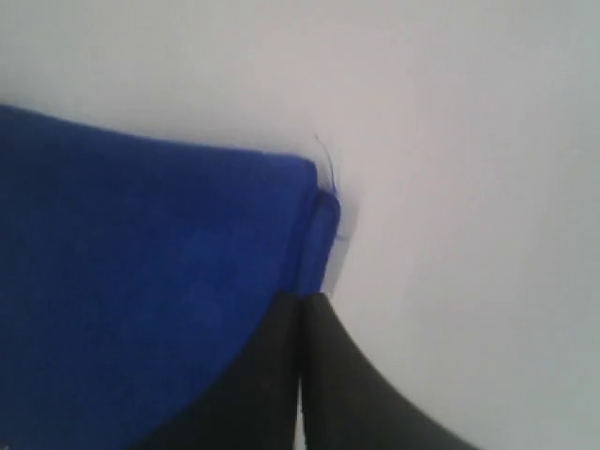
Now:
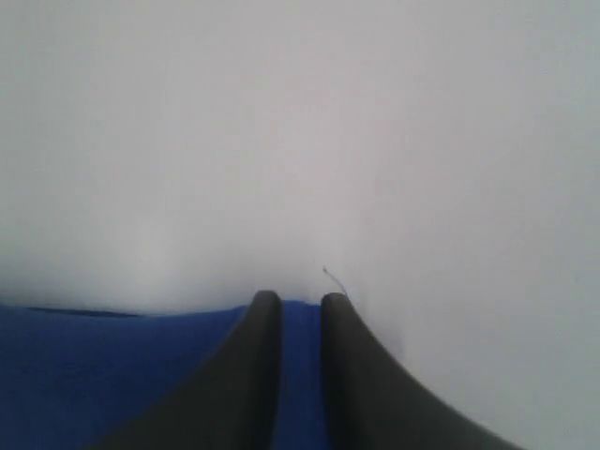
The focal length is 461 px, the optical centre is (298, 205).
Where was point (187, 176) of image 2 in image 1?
[226, 38]
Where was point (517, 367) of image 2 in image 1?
[452, 241]
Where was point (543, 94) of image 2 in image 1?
[528, 46]
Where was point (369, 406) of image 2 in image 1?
on the gripper
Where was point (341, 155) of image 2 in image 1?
[363, 54]
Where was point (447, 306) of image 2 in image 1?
[415, 190]
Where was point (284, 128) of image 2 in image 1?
[320, 18]
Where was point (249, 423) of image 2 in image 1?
on the gripper
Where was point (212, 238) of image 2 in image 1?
[240, 98]
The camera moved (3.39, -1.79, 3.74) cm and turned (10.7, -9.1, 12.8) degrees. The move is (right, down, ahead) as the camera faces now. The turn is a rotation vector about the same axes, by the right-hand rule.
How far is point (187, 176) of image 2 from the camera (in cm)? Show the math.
Match in image 1: (226, 38)
Lens distortion: small
Without the rotation = (226, 38) rotated by (-10.7, 9.1, -12.8) degrees = (277, 142)
Parallax in x = 277 - 187 = 90 px
Pixels from centre = 277 - 298 = -21 px
Depth = (focal length * move right - pixels from centre * move ahead) / parallax = (461 * 3.39 - (-21) * 3.74) / 90 = (1562.79 - (-78.54)) / 90 = 1641.33 / 90 = 18.2 cm
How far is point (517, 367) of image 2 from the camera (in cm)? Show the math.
Match in image 1: (452, 241)
Lens distortion: small
Without the rotation = (452, 241) rotated by (-10.7, 9.1, -12.8) degrees = (559, 287)
Parallax in y = 287 - 367 = -80 px
Pixels from centre = 287 - 205 = 82 px
Depth = (focal length * move down - pixels from centre * move ahead) / parallax = (461 * (-1.79) - 82 * 3.74) / (-80) = (-825.19 - 306.68) / (-80) = -1131.87 / (-80) = 14.1 cm
